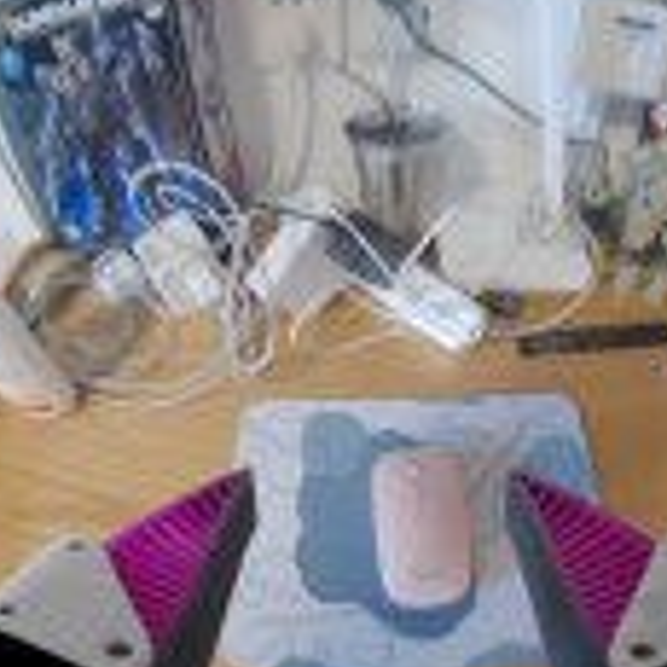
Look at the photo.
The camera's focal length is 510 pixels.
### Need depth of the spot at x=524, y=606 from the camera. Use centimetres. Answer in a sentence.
The camera is separated from the spot at x=524, y=606 by 28.2 cm.

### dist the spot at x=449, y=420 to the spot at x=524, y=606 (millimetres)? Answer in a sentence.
The distance of the spot at x=449, y=420 from the spot at x=524, y=606 is about 153 mm.

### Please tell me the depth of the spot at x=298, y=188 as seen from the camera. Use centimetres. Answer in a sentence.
The camera is separated from the spot at x=298, y=188 by 52.1 cm.

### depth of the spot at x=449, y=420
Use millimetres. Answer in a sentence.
The distance from the camera to the spot at x=449, y=420 is 374 mm.

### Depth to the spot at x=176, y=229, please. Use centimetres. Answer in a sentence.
In this image, the depth of the spot at x=176, y=229 is roughly 44.7 cm.

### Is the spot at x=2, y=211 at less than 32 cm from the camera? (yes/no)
No

